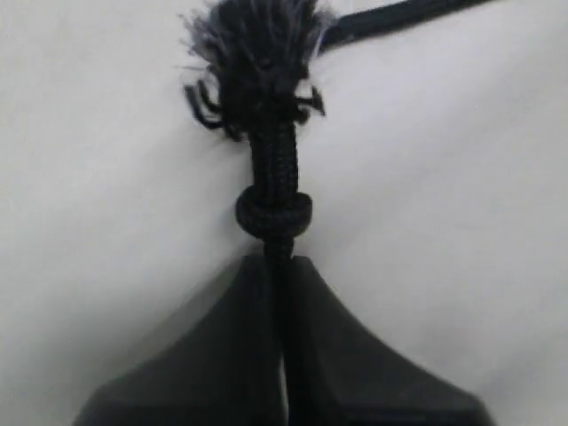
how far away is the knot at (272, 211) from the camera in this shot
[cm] About 11.5 centimetres.
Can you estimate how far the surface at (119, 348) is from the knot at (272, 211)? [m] ~0.060 metres
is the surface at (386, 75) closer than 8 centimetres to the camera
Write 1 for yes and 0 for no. 0
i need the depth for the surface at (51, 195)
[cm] That's 12.7 centimetres.
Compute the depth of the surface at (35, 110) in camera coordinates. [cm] Its depth is about 12.8 centimetres.
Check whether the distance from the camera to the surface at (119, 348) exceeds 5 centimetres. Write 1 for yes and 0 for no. 1
